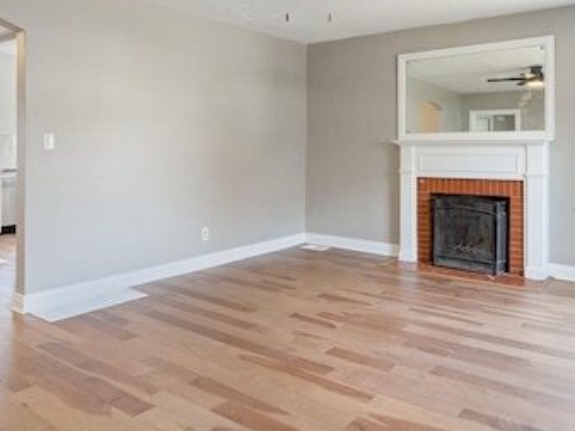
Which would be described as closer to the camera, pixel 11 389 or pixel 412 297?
pixel 11 389

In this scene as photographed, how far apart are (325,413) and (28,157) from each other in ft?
9.41

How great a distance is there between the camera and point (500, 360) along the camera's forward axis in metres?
3.21

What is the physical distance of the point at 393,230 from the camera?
6102 mm

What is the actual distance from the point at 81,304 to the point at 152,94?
76.3 inches

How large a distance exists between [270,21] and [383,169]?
83.7 inches

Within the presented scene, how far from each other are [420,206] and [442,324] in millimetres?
2134

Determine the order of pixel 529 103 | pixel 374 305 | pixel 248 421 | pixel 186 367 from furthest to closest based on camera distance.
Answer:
1. pixel 529 103
2. pixel 374 305
3. pixel 186 367
4. pixel 248 421

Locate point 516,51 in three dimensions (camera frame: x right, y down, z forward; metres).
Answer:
(2.25, -1.62, 5.05)

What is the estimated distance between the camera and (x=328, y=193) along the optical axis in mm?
6615

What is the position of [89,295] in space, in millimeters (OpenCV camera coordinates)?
(-1641, 647, 4438)

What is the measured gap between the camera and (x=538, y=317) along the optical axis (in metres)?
3.99

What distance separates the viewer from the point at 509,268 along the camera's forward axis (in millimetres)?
5257

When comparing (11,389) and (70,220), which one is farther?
(70,220)

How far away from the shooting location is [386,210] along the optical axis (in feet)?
20.1

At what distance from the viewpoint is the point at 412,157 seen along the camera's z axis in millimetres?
5745

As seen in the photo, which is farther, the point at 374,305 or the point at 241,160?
the point at 241,160

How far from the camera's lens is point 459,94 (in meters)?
5.47

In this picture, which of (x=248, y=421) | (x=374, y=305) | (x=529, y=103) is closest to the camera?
(x=248, y=421)

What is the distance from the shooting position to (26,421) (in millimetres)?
2498

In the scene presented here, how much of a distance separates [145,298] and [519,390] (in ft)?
9.31

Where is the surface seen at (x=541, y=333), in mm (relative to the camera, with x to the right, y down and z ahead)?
(1710, 777, 3671)

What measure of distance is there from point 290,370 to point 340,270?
8.05ft
